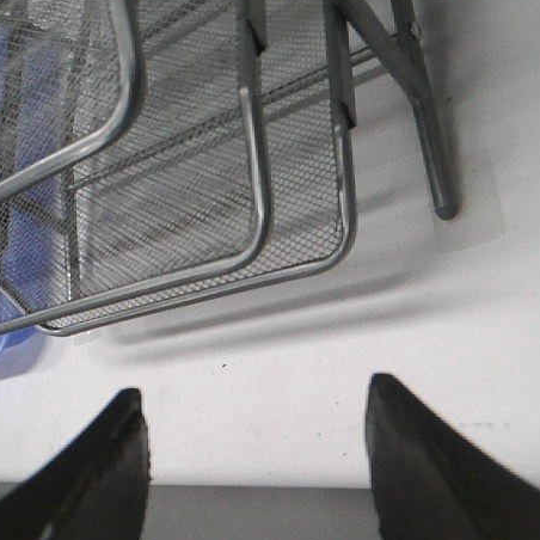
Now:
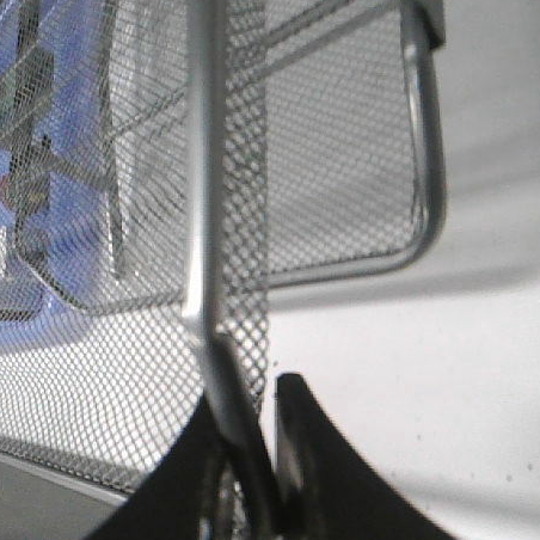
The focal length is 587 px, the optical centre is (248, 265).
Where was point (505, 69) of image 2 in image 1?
[385, 149]
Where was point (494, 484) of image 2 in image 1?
hidden
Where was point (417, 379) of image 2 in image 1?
[334, 358]
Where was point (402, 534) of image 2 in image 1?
on the gripper
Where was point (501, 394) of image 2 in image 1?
[391, 359]
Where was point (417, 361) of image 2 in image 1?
[334, 346]
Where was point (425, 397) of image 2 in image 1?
[340, 370]
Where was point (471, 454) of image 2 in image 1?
hidden
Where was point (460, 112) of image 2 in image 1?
[357, 175]
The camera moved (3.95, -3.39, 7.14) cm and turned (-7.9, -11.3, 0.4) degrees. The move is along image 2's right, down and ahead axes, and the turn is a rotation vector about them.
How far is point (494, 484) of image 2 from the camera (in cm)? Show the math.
Match in image 1: hidden, so can't triangulate
Depth by eye ≈ 18.2 cm
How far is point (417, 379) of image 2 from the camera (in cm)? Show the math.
Match in image 1: (334, 358)
Lens distortion: small
Without the rotation = (334, 358) rotated by (7.9, 11.3, -0.4) degrees = (456, 278)
Disparity in y = 278 - 379 = -101 px
Pixels from centre = 278 - 265 = 13 px
Depth = (focal length · move down - pixels from centre · move ahead) / disparity = (587 · (-3.39) - 13 · 7.14) / (-101) = (-1989.93 - 92.82) / (-101) = -2082.75 / (-101) = 20.6 cm
